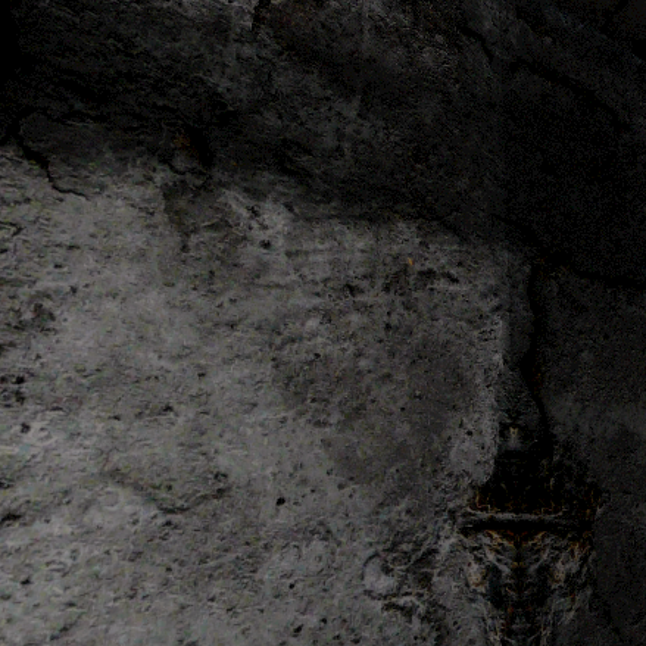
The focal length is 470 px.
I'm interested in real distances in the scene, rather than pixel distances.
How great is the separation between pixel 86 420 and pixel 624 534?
92.7 inches

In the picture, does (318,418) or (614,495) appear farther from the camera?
(614,495)

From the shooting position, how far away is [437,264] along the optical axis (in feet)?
6.83

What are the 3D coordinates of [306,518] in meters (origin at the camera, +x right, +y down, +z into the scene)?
(-0.05, 0.66, 1.53)

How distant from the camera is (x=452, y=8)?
8.57ft

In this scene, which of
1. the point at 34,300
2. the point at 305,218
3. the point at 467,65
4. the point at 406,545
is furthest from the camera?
the point at 467,65

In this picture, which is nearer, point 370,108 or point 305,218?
point 305,218

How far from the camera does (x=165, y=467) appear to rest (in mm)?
1406

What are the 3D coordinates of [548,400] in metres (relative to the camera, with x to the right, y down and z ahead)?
(1.05, 0.37, 2.13)

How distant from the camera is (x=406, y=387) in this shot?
72.4 inches

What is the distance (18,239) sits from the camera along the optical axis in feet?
4.71

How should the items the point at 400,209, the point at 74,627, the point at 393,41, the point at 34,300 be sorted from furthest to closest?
the point at 393,41 > the point at 400,209 > the point at 34,300 > the point at 74,627

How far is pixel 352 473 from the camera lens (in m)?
1.64

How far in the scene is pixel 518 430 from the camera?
201 centimetres

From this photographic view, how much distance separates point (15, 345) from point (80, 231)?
40 cm

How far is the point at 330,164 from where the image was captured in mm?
1992

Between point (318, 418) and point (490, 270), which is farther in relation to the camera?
point (490, 270)

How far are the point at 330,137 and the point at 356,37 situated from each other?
1.89ft

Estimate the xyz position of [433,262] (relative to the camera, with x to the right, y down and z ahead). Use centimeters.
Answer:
(48, -25, 207)

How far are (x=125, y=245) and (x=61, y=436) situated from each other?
0.62m

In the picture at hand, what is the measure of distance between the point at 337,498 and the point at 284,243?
95 cm

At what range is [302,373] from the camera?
66.0 inches

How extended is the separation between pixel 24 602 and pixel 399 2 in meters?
2.84
